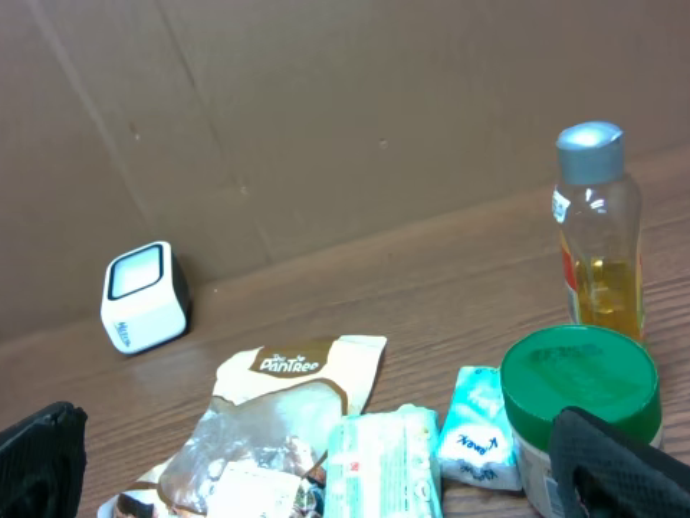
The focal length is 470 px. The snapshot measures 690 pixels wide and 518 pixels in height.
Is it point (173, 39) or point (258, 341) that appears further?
point (173, 39)

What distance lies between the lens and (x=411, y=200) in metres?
0.61

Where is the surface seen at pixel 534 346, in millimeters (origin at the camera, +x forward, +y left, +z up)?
(236, -94, -43)

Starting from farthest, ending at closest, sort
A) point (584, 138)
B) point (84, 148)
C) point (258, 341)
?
point (84, 148), point (258, 341), point (584, 138)

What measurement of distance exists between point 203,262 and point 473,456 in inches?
19.67

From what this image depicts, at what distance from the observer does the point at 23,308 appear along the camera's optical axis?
28.17 inches

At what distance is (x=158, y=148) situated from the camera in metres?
0.59

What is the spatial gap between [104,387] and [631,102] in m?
0.69

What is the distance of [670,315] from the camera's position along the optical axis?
0.34 metres

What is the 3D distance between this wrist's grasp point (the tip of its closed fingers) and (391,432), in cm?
20.6

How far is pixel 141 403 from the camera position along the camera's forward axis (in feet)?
1.49

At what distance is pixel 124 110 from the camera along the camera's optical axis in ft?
1.88

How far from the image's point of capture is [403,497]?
25.1 cm

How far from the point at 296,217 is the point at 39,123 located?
13.93 inches

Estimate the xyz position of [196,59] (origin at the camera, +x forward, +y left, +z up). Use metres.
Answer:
(0.544, 0.177, 0.236)

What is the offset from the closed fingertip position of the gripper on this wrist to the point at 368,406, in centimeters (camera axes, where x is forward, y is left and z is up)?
(26.0, -2.1, -7.7)

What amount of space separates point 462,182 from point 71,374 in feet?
1.78

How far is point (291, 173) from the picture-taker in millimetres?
601

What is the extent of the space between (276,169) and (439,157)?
206 millimetres

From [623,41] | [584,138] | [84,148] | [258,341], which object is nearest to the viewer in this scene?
[584,138]

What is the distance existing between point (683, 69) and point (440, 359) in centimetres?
45.3

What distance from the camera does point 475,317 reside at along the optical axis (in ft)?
1.34

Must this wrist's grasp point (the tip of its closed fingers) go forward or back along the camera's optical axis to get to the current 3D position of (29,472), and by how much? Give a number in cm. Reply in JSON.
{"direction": "back", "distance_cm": 1.9}

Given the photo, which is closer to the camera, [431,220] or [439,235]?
[439,235]

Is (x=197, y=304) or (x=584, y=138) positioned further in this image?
(x=197, y=304)

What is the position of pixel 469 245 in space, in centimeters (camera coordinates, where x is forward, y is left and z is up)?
(52.6, -13.8, 1.5)

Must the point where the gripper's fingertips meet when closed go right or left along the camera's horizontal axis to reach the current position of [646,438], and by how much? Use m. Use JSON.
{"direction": "right", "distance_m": 0.128}
